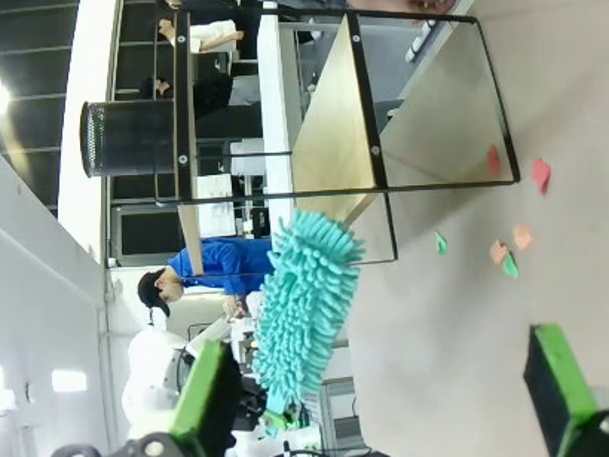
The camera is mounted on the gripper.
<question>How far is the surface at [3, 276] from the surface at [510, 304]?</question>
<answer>355.1 centimeters</answer>
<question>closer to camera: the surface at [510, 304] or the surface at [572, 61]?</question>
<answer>The surface at [572, 61]</answer>
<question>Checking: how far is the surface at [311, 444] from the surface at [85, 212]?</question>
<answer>315.2 centimeters</answer>
